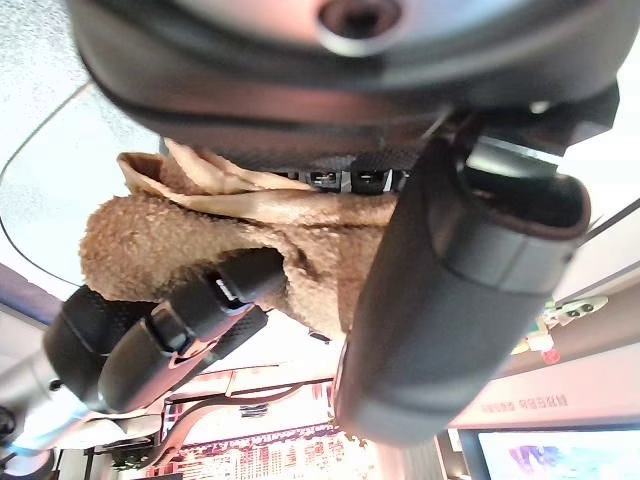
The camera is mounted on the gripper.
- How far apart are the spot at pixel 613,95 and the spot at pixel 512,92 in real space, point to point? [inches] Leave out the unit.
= 0.8
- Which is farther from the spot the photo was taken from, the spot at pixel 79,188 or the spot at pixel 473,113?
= spot at pixel 79,188
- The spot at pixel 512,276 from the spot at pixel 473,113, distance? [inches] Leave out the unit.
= 1.4
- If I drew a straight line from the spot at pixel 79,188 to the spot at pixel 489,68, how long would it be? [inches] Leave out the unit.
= 39.7
